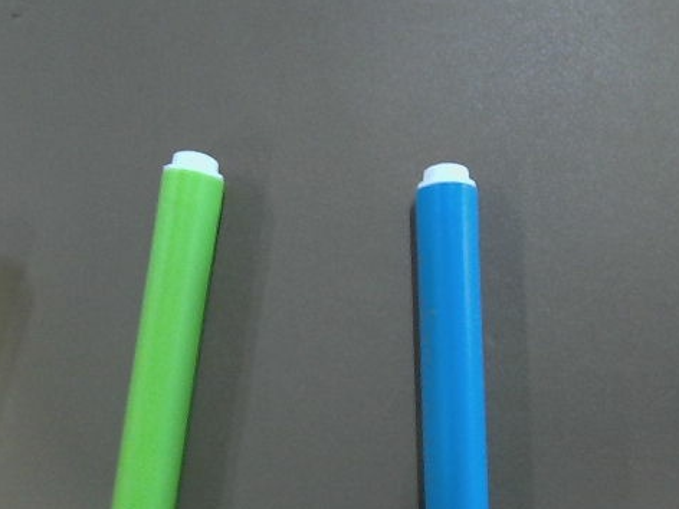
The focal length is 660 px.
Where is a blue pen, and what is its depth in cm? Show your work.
Location: (450, 387)
Edges: (421, 391), (484, 389)
Size in the image = sqrt((484 - 421)^2 + (391 - 389)^2) = 63 px
Physical size: about 1.6 cm
Distance from the camera = focal length * physical size / size in the image = 660 * 1.6 / 63 = 16.8 cm
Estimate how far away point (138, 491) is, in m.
0.160
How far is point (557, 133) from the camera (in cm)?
18.1
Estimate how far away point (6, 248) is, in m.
0.182
